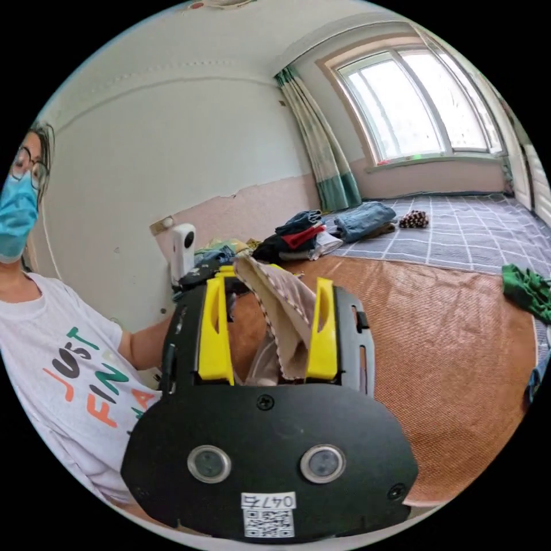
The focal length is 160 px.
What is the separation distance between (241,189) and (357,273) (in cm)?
136.7

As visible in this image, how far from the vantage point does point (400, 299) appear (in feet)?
1.329

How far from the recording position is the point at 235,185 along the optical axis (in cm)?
138.0

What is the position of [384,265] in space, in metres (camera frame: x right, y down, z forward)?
(0.438, -0.064, 0.576)

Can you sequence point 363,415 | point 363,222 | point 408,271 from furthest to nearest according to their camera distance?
1. point 363,222
2. point 408,271
3. point 363,415

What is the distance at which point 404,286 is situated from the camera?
0.439 m

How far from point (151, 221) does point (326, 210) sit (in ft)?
6.702

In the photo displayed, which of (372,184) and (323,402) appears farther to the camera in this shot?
(372,184)

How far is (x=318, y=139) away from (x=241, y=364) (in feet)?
7.825

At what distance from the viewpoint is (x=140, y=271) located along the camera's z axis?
106.8 cm

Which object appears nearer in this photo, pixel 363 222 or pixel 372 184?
pixel 363 222

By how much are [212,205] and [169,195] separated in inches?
15.44

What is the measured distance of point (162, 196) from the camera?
1031 millimetres

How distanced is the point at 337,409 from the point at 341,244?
37.43 inches

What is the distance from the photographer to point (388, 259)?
1.961 feet

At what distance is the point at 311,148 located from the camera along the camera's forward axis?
5.515ft

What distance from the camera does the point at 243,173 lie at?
54.84 inches

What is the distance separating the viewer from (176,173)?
1043mm

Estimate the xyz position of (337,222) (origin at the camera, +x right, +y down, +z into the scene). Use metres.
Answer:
(0.423, -0.413, 1.053)

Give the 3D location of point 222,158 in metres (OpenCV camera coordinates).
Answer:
(-0.527, -1.179, 1.242)

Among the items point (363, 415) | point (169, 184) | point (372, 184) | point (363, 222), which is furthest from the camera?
point (372, 184)

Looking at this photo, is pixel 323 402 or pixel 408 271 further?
pixel 408 271

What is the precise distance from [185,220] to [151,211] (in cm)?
31.6
